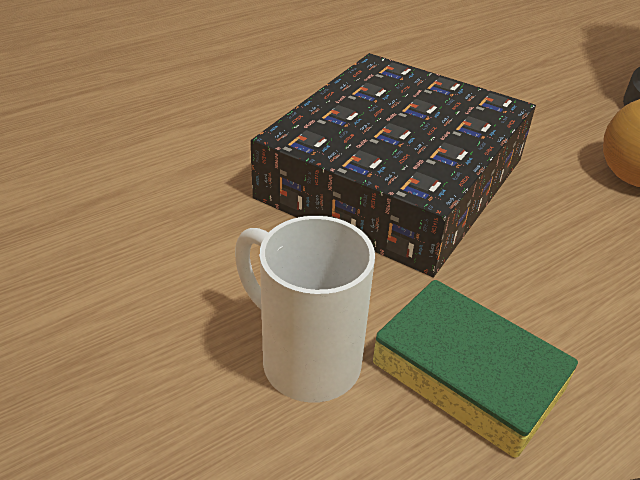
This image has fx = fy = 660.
From the sponge located at (474, 365), how far is the box located at (393, 157)? Round it. Say it as you would aloud. nineteen centimetres
Is the point at (539, 348) at a shallower depth than the point at (22, 175)? (yes/no) yes
Is the sponge located at (474, 365) nearer to the camera than the box located at (393, 157), or the other way round? the sponge
So how far away from us is the mug located at (310, 320) in this picture? Round it. Say it as you would aloud. thirty-seven centimetres
Is the point at (452, 154) nearer the camera than the point at (336, 383), or is it the reverse? the point at (336, 383)
Along the viewing direction, how far away is the point at (307, 307)? Round it. Say it as you would aloud. thirty-six centimetres
Can you tell how far the point at (441, 269) is from the camera? Round it. Say it as you would aloud. fifty-one centimetres
